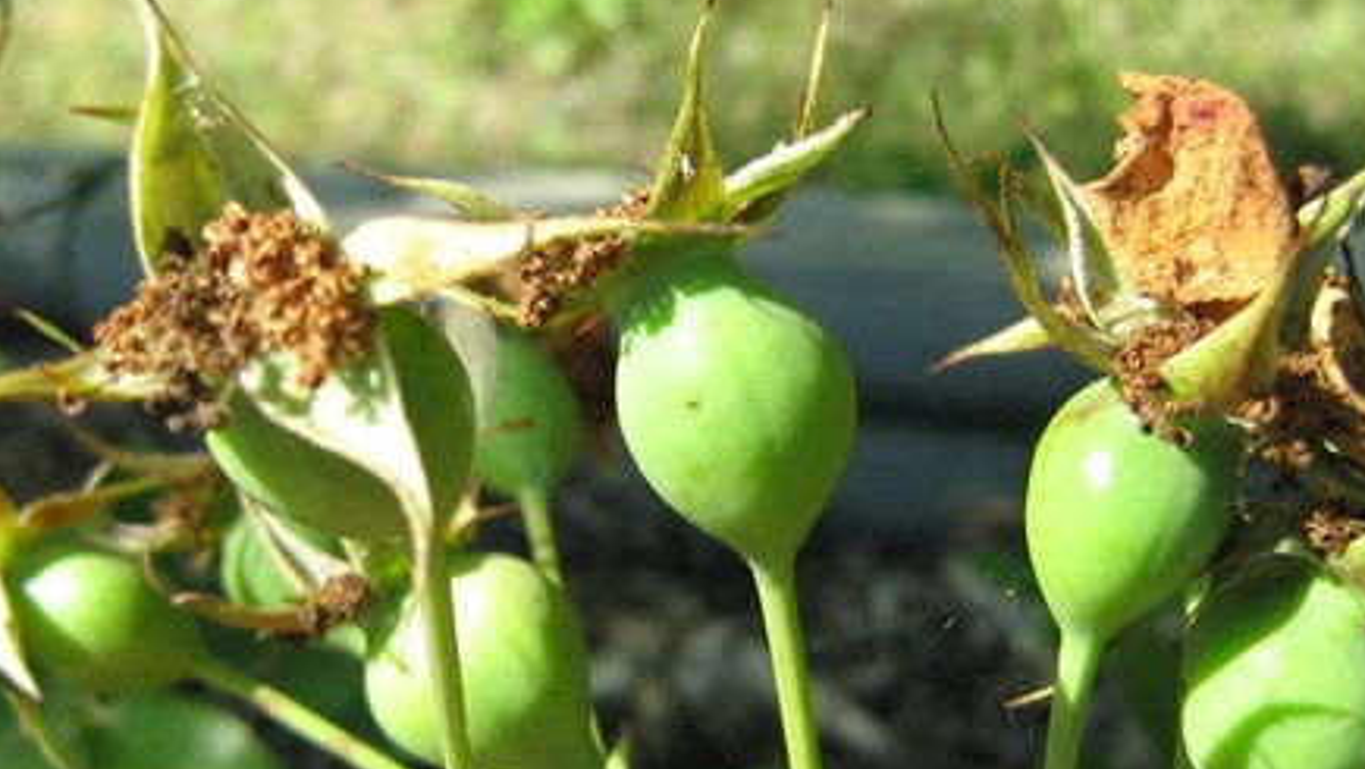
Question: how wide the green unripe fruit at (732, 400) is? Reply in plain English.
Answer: 1.1cm, roughly.

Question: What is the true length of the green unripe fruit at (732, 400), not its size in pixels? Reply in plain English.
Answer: Estimated 1.6cm.

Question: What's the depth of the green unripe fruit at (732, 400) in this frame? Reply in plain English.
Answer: Maybe 16.5cm.

